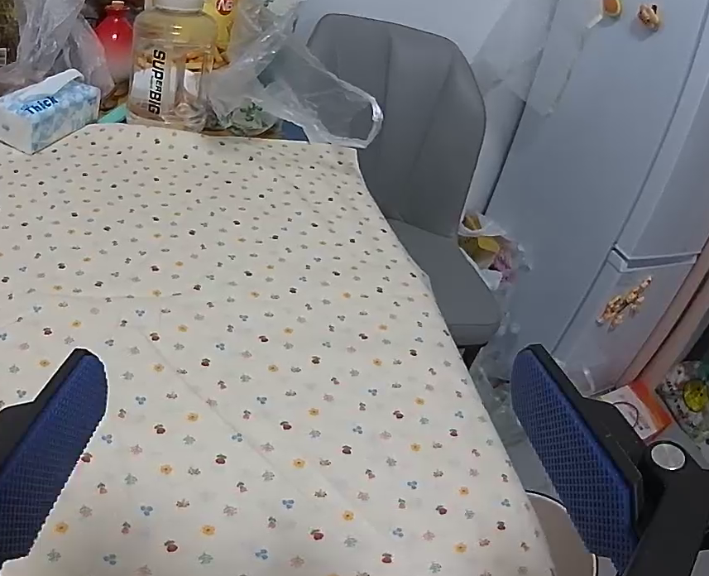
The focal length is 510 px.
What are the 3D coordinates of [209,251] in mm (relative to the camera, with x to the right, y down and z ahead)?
(-143, -35, 489)

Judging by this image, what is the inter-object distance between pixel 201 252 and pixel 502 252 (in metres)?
1.149

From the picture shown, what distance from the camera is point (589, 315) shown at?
4.009ft

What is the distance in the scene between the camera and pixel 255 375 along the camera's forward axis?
15.22 inches

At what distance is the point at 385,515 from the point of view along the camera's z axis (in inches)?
12.63

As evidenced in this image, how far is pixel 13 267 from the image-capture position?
1.265ft

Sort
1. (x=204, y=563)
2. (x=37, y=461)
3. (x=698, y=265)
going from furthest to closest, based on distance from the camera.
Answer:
(x=698, y=265), (x=204, y=563), (x=37, y=461)

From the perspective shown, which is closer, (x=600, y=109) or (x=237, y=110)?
(x=237, y=110)

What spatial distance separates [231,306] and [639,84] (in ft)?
3.511

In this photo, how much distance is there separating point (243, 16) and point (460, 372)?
478 millimetres

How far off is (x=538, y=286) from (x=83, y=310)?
1252 mm

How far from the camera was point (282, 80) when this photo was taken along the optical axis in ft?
2.072

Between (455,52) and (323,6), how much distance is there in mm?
348

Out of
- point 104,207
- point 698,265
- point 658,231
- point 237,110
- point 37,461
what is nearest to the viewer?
point 37,461

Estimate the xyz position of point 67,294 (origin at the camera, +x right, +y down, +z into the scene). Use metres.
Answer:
(-0.243, 0.012, 0.386)

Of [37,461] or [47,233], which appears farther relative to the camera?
[47,233]

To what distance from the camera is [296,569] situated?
274 millimetres

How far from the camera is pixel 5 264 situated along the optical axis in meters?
0.386

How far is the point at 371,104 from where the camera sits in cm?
63.3

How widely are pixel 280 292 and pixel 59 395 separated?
0.384m

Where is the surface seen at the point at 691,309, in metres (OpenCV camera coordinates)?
(1.059, 0.110, 1.350)

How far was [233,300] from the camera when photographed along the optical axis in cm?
44.5

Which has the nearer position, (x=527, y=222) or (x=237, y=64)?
(x=237, y=64)
